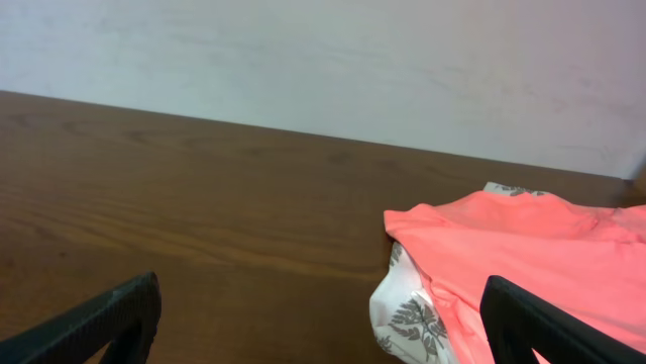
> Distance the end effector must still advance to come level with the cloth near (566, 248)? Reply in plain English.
Close to 0.205 meters.
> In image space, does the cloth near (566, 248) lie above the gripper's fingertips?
Yes.
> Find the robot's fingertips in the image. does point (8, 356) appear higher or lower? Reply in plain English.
Point (8, 356) is lower in the image.
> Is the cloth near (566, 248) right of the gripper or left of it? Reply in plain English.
I'm going with right.
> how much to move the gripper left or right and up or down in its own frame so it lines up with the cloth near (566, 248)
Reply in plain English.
The gripper should go 0.253 meters right and 0.131 meters down.
